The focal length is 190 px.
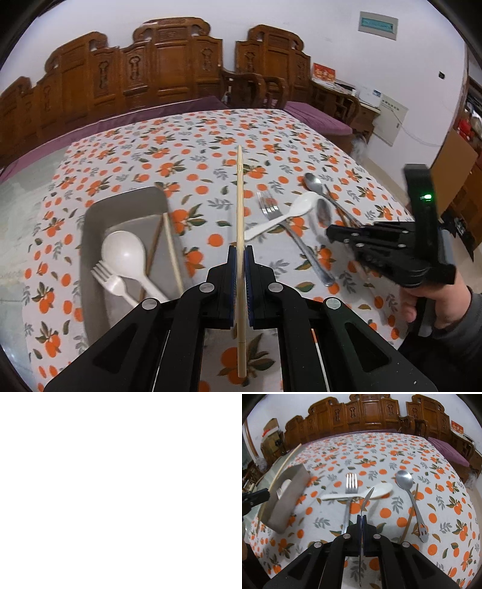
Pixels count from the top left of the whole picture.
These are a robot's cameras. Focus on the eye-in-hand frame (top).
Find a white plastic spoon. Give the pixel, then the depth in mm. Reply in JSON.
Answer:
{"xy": [124, 257], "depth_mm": 186}

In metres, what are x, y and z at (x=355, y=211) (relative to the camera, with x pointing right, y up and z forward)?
(0.228, -0.012, 0.318)

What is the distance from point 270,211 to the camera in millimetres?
294

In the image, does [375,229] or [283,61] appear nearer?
[375,229]

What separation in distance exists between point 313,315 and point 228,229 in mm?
202

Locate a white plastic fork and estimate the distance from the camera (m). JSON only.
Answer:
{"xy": [110, 281], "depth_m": 0.166}

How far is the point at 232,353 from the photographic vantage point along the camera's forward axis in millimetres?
148

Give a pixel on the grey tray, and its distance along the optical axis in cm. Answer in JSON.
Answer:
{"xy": [90, 217], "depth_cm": 18.7}

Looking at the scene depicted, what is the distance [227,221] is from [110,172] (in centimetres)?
27.9

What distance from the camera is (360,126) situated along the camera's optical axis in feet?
4.197

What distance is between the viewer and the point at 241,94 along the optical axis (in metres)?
0.853

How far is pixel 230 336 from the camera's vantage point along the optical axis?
16.2 centimetres

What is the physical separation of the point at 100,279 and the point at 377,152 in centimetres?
205.4

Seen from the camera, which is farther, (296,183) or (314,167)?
(314,167)

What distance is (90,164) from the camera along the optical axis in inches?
13.34

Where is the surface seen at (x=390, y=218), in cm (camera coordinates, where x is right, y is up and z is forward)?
(33.9, -3.1, 31.6)

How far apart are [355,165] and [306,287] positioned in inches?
16.35

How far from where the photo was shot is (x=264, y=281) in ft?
0.294

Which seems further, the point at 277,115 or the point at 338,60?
the point at 338,60

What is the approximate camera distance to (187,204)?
0.938ft
